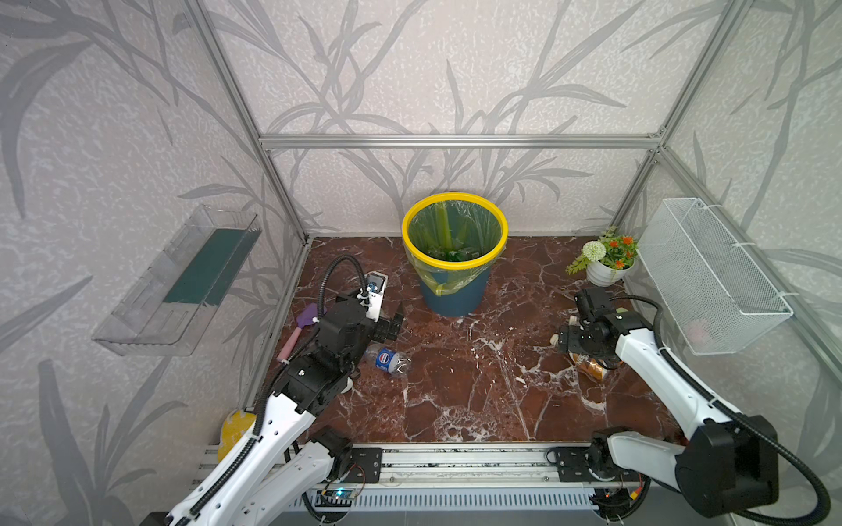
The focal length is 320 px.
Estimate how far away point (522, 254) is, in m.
1.193
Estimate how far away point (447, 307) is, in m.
1.032
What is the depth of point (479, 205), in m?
0.923
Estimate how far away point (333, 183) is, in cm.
110.7
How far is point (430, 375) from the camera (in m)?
0.897
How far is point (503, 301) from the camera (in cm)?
105.5
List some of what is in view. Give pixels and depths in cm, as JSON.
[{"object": "green plastic bin liner", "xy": [453, 230], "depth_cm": 100.9}, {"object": "aluminium frame crossbar", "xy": [290, 139], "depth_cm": 97.3}, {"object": "potted artificial flower plant", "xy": [604, 260], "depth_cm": 99.9}, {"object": "blue bin yellow rim", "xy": [452, 240], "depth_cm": 103.6}]
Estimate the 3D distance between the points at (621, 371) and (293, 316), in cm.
98.3
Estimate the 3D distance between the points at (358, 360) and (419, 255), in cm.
30.2
